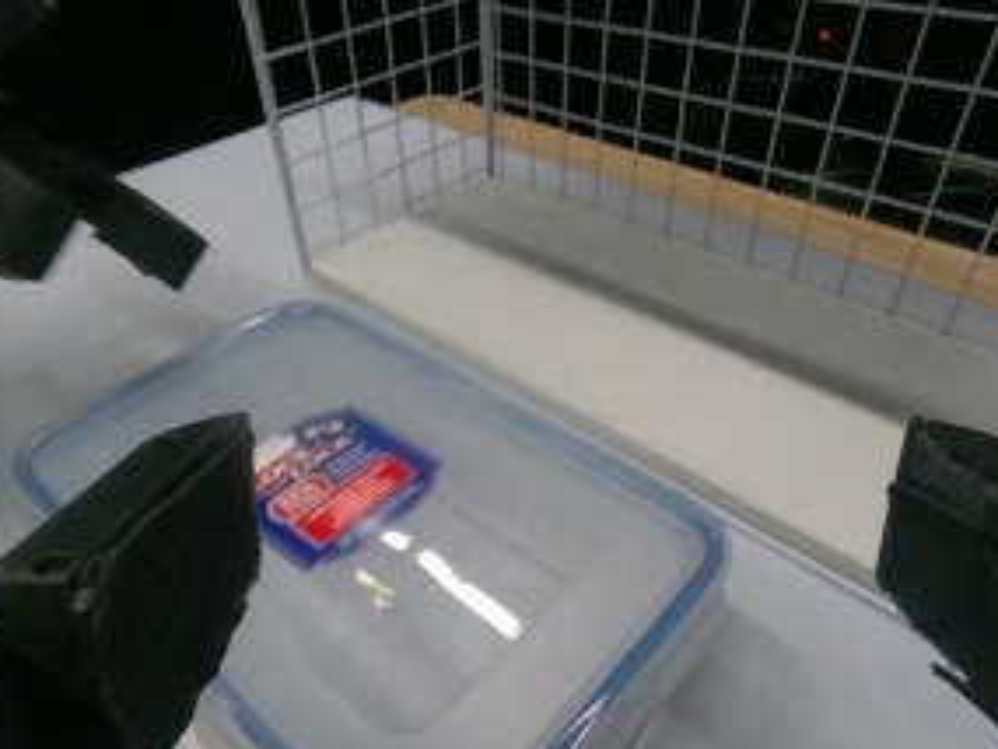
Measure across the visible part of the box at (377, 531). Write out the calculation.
True size ≈ 12.9 cm
Edge pixels: (215, 745), (488, 386)
Size in the image = sqrt((488 - 215)^2 + (745 - 386)^2) = 451 px
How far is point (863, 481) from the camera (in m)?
0.287
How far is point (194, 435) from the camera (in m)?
0.083
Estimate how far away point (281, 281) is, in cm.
43.7
